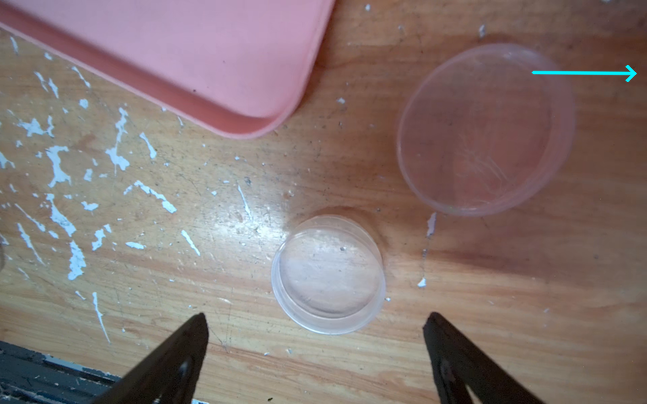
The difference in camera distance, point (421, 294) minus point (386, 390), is -2.5 cm.
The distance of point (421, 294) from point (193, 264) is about 14.7 cm.
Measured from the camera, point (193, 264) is 15.6 cm away.
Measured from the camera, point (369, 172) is 11.6 cm away.
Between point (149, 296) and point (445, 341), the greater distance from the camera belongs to point (149, 296).
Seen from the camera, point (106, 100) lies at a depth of 13.4 cm.
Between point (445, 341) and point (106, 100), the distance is 20.7 cm.
